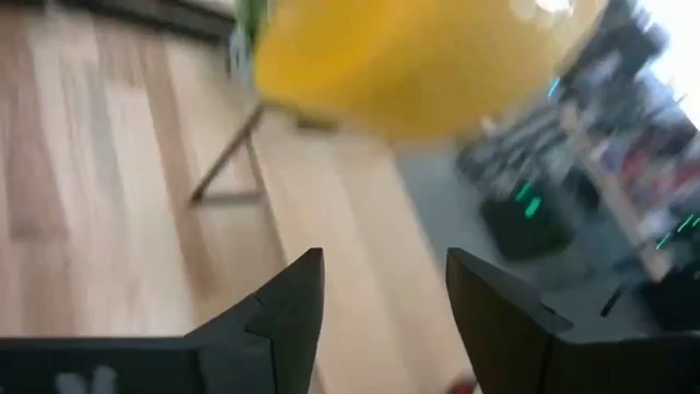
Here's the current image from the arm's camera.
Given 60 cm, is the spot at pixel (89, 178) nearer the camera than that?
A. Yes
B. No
A. Yes

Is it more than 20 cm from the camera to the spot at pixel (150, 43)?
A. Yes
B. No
A. Yes

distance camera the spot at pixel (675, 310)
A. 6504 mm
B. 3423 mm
B. 3423 mm

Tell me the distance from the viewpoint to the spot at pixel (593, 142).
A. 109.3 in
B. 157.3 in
A. 109.3 in

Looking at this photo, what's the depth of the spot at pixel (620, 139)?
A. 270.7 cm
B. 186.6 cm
A. 270.7 cm

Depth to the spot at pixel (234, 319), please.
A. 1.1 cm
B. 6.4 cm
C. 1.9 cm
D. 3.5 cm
B. 6.4 cm

